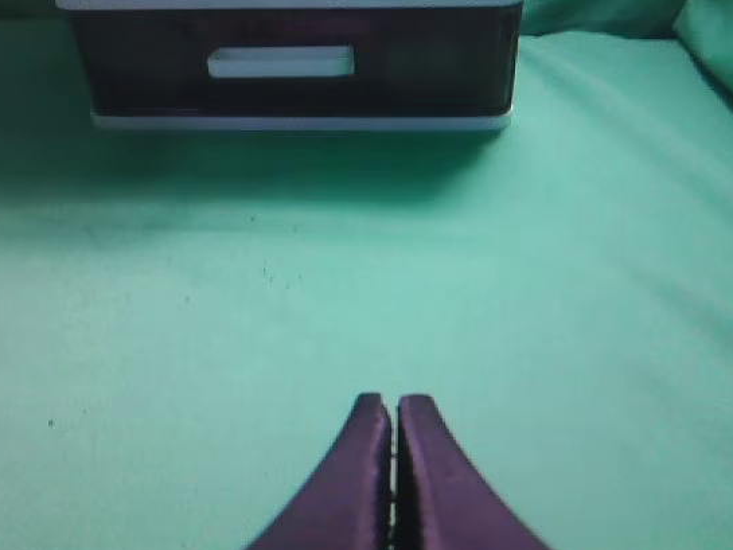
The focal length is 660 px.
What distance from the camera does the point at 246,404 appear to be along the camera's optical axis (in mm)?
294

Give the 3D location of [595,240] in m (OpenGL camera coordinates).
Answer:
(0.130, 0.020, -0.370)

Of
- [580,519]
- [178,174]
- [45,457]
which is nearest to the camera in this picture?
[580,519]

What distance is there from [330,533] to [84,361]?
280mm

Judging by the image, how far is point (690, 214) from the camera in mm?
384

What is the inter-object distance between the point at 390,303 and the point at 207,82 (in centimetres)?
25.6

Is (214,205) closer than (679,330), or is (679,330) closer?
(679,330)

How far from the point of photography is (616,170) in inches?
16.91

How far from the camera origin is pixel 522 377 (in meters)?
0.294

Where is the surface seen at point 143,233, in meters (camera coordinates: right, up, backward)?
(-0.135, 0.025, -0.406)

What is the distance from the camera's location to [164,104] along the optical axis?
51.0 cm

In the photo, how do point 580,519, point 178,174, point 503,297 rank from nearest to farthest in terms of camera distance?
point 580,519 → point 503,297 → point 178,174

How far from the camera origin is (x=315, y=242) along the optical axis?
1.267 ft

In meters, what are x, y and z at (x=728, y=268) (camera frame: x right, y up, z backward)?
(0.190, 0.004, -0.342)

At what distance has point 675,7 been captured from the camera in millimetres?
629

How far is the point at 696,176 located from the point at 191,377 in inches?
13.01

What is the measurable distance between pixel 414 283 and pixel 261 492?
0.137 metres

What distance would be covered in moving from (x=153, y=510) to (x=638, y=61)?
0.531 m

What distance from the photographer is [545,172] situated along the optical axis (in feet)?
1.418

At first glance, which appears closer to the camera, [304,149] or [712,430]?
[712,430]

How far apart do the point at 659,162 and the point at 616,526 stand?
0.279m

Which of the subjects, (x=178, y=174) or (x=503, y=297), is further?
(x=178, y=174)

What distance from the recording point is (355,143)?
0.483 m
